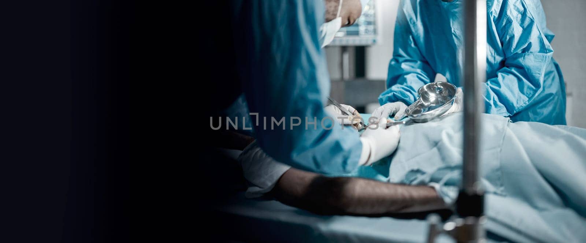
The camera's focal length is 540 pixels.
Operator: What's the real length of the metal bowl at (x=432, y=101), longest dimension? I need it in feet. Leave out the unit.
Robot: 0.6
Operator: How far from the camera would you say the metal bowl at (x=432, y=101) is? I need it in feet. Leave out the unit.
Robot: 6.4
